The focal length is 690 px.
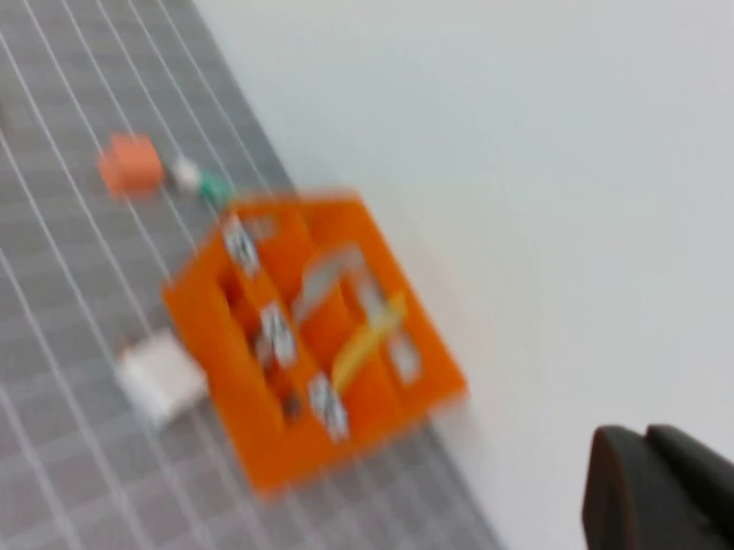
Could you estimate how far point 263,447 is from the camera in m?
0.513

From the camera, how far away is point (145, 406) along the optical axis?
1.653 feet

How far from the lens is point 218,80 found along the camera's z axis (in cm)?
81.3

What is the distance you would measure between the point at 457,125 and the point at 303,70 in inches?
7.99

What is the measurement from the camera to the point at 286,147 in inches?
30.13

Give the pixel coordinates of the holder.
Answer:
(309, 343)

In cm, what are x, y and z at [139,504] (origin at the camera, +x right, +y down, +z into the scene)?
(-15.2, 14.5, 47.6)

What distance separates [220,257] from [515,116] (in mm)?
273

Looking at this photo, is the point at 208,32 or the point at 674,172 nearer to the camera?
the point at 674,172

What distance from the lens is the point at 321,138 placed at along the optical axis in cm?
72.8

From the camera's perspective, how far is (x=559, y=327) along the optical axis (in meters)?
0.591

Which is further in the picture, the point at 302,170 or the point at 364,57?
the point at 302,170

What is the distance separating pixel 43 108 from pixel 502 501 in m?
0.562

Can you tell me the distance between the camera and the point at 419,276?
677mm

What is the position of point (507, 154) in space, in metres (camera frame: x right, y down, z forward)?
(0.125, -0.120, 0.591)

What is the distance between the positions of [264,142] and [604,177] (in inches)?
15.94

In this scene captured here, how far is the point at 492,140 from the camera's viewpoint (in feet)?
1.960

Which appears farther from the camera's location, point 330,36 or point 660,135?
point 330,36
